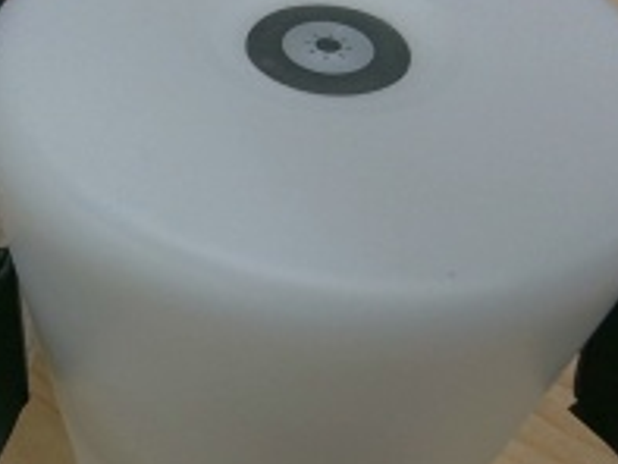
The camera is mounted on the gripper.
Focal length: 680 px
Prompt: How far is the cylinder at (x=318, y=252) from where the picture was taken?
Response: 0.052m.

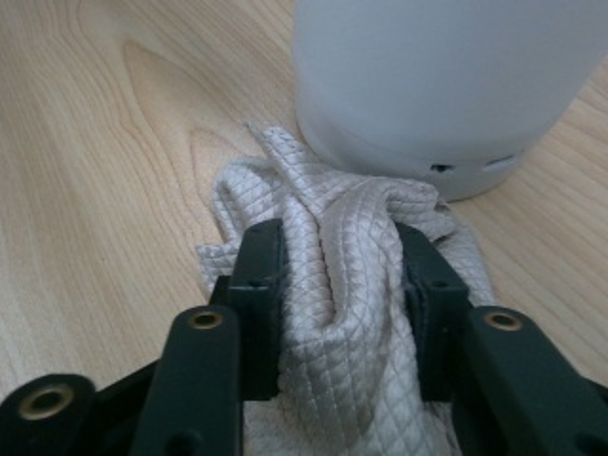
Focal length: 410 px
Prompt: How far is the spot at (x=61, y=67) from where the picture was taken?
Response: 0.158m.

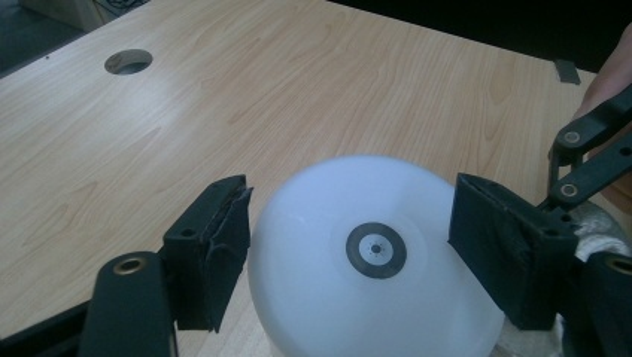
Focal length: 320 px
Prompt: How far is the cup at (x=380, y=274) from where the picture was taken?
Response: 0.090m.

